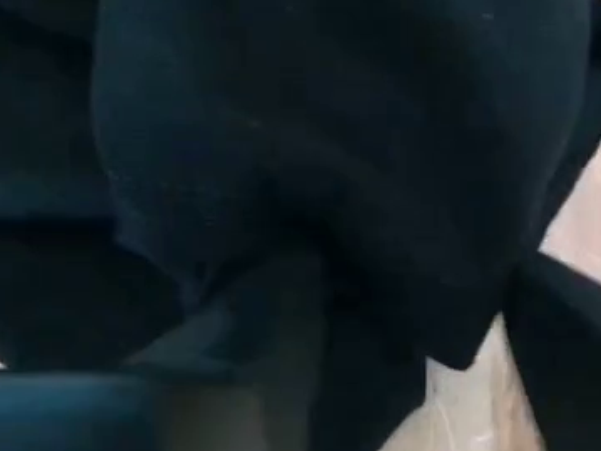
For a straight-on approach to the black cloth @ (179, 119), shift the end effector 1.6 in to the left and 1.2 in up.
Seen from the camera, the black cloth @ (179, 119) lies at a depth of 3.4 in.
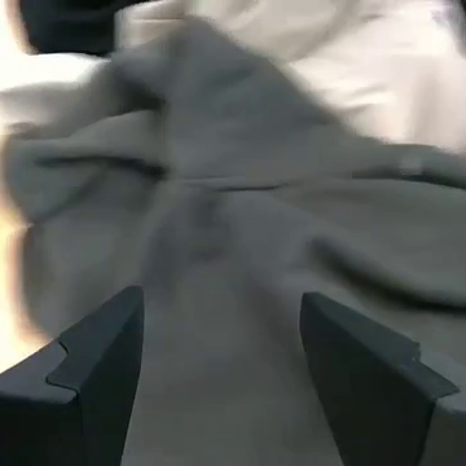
For a straight-on approach to the black cloth @ (70, 25), shift the end effector 4.2 in to the left and 3.9 in up.
Seen from the camera, the olive-grey garment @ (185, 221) lies at a depth of 8.2 in.
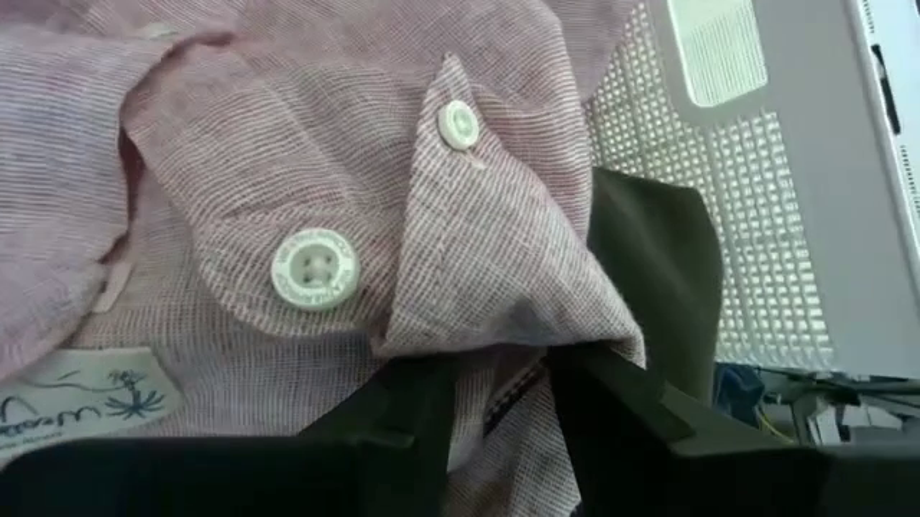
For a straight-on approach to the cloth @ (209, 135), shift the end effector 2.2 in to the left and 1.9 in up.
Seen from the camera, the cloth @ (209, 135) lies at a depth of 3.2 in.
